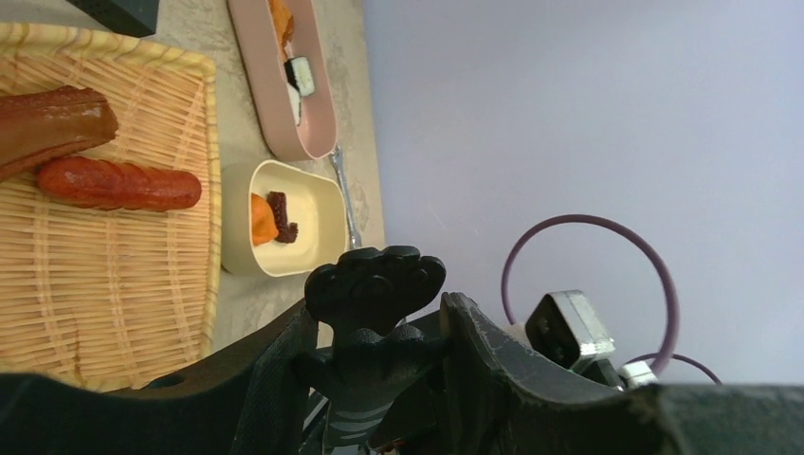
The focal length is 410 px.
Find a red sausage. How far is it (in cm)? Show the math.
Pixel: (90, 184)
Endpoints: (38, 175), (199, 198)
Size in the image = sqrt((199 - 38)^2 + (198 - 175)^2) = 163 px
Actual size ≈ 8.8 cm
Depth = focal length * actual size / size in the image = 410 * 8.8 / 163 = 22.1 cm
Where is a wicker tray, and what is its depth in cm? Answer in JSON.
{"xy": [110, 275], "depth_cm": 24.4}
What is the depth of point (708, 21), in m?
0.643
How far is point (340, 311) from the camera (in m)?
0.130
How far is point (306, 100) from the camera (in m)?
0.481
